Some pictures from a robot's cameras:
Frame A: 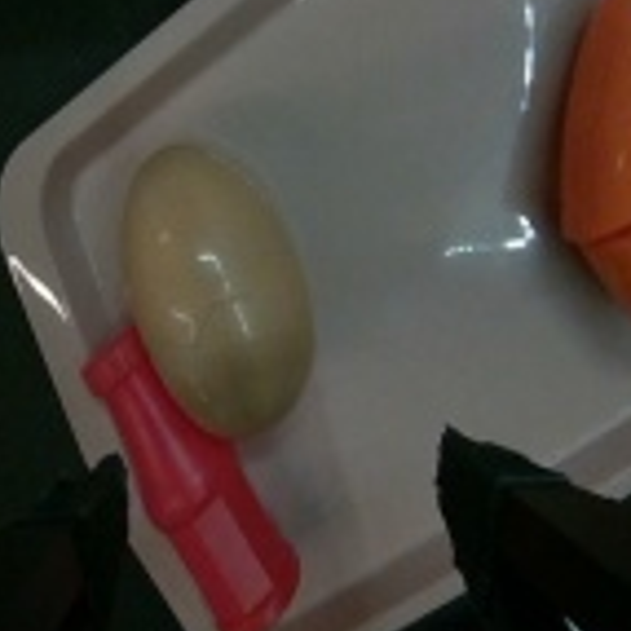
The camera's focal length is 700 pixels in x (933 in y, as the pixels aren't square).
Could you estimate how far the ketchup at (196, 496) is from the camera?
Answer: 0.198 m
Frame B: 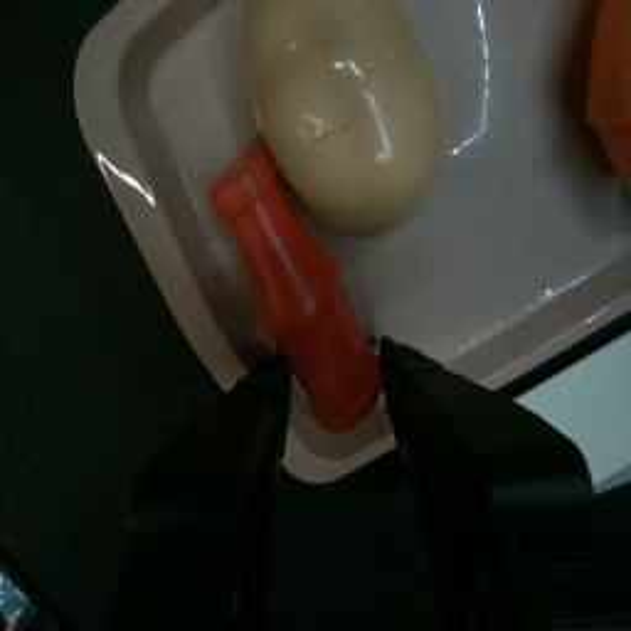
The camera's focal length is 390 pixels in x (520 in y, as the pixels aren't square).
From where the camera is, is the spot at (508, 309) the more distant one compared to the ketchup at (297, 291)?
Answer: yes
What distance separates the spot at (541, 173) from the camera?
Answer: 0.149 m
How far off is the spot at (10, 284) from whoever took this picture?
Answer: 0.149 m
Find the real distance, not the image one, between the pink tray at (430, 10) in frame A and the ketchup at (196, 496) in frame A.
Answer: 0.124 m
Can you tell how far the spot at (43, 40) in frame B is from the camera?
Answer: 0.124 m
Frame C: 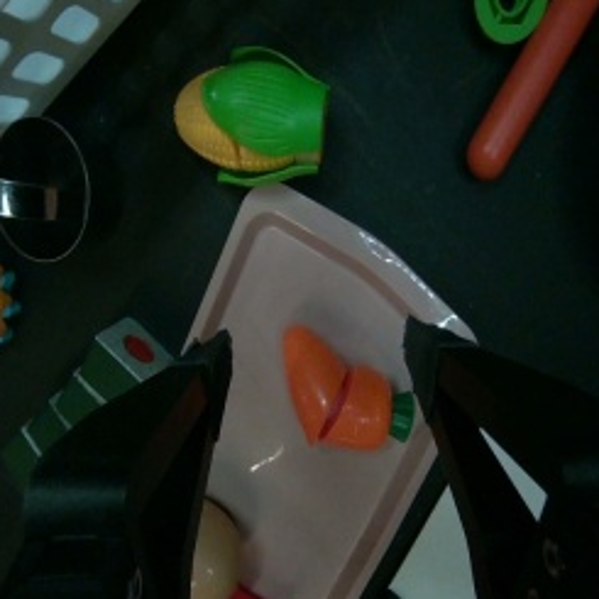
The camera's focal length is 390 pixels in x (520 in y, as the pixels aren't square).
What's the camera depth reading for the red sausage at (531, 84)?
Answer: 0.198 m
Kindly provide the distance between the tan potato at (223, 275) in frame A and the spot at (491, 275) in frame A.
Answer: 0.087 m
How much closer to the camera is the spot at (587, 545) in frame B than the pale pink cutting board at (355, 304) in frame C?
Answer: 0.165 m
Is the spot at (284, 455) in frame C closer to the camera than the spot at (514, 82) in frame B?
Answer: no
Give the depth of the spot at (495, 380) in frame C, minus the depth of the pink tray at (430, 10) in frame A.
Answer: -0.112 m
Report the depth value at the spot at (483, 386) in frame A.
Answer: 0.223 m
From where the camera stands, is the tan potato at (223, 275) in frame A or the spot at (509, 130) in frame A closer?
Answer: the tan potato at (223, 275) in frame A
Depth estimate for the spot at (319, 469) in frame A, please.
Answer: 0.224 m
